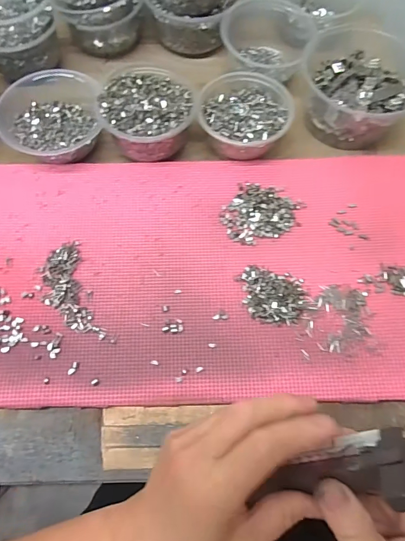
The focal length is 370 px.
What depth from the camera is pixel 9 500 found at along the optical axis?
2.906ft

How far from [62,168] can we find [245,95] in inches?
9.10

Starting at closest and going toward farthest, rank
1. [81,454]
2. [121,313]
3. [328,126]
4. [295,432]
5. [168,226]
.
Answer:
[295,432] < [81,454] < [121,313] < [168,226] < [328,126]

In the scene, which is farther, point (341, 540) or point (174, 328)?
point (174, 328)

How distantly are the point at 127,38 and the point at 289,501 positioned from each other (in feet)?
1.836

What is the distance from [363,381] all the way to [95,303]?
0.261m

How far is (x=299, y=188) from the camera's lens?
0.430m

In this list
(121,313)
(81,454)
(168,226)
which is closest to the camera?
(81,454)

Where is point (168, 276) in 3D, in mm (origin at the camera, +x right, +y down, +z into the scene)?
(-35, 7, 377)

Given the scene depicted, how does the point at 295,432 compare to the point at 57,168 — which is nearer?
the point at 295,432

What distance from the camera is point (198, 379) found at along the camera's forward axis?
1.093 feet

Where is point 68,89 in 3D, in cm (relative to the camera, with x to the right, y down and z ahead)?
(-16.8, -22.4, 47.2)

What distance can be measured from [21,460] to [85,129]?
353 millimetres

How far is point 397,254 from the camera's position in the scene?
395 mm

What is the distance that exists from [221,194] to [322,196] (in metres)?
0.113

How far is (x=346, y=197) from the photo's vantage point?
428 mm

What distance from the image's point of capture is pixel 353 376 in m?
0.342

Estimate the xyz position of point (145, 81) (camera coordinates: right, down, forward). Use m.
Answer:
(-0.066, -0.217, 0.442)

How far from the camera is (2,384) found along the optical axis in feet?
1.054

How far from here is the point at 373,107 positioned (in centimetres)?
44.0

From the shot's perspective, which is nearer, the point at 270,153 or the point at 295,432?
the point at 295,432

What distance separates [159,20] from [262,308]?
40.5cm

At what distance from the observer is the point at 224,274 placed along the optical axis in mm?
381
